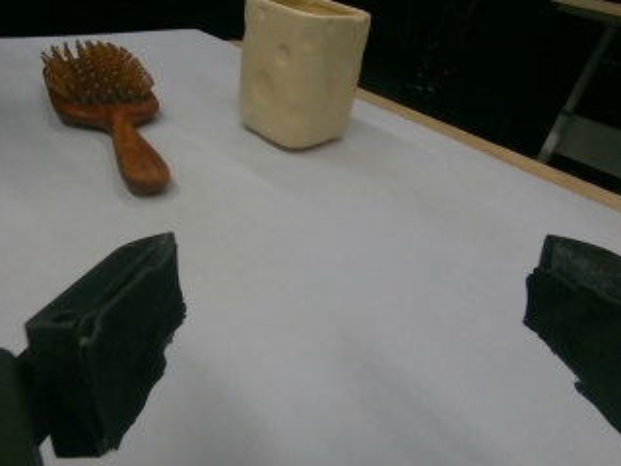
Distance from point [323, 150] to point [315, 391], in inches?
9.6 inches

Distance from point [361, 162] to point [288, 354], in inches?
8.7 inches

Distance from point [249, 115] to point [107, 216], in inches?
6.5 inches

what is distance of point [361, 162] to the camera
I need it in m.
0.374 meters

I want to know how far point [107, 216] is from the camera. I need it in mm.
258 millimeters

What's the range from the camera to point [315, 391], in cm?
18.4 centimeters

